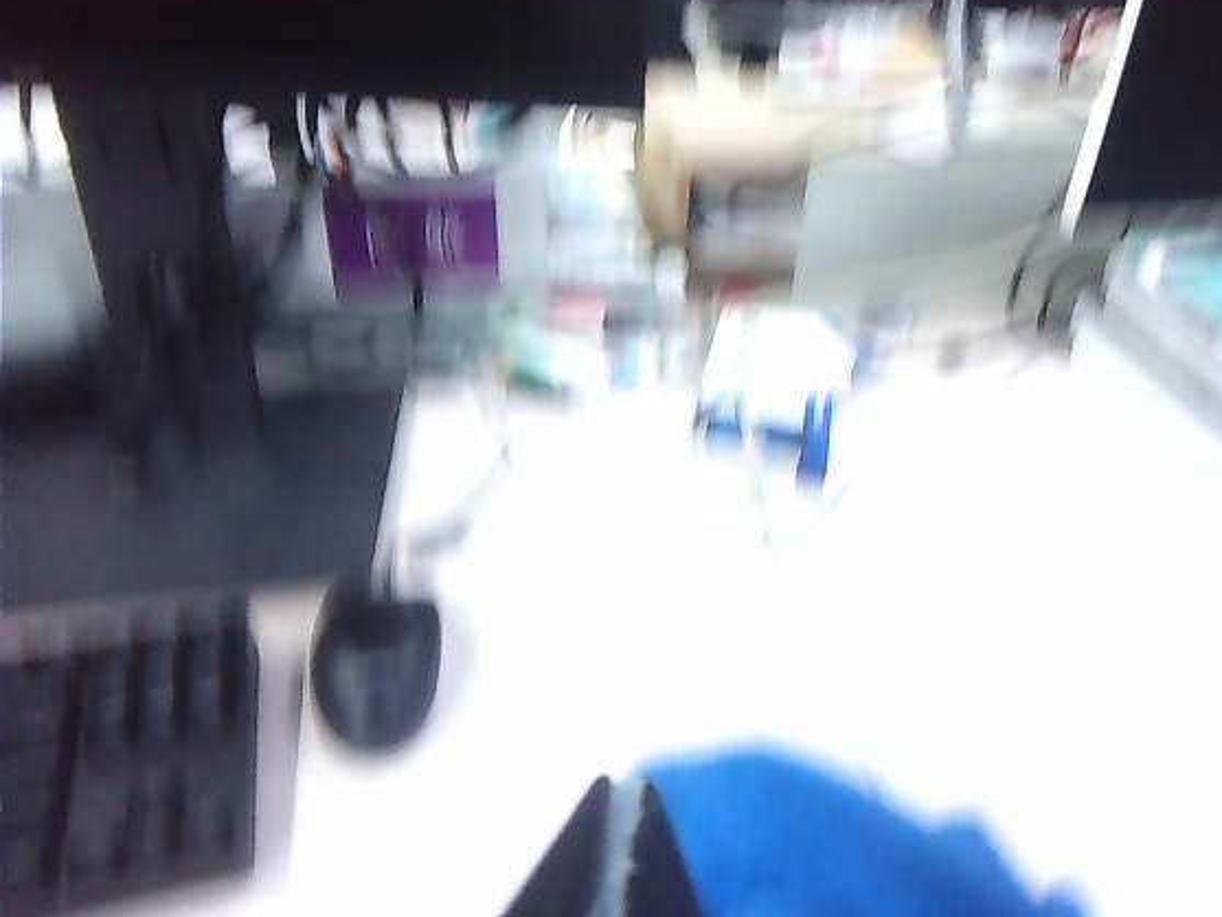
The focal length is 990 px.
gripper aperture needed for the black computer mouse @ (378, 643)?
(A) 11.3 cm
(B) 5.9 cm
(B)
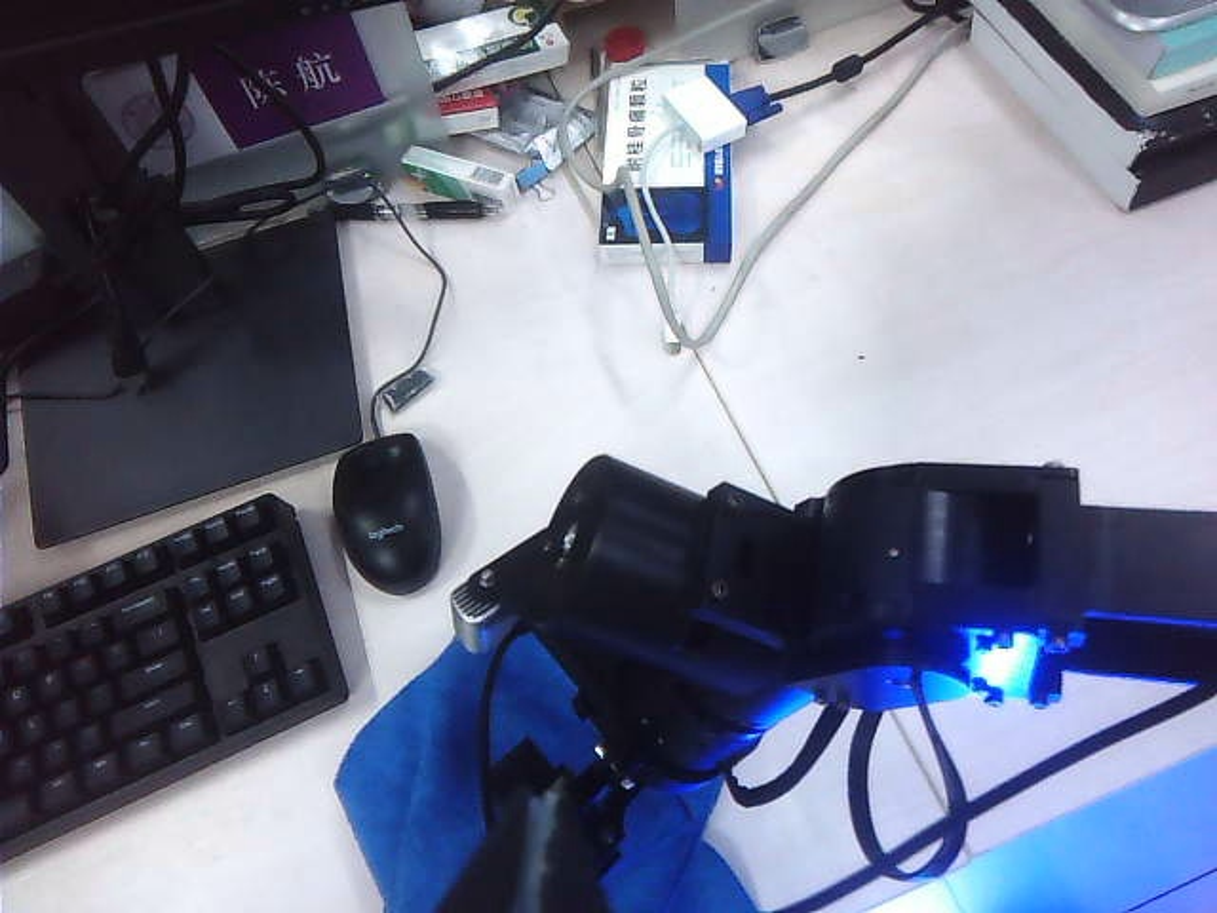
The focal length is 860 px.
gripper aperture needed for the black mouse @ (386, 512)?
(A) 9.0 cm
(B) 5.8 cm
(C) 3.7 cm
(B)
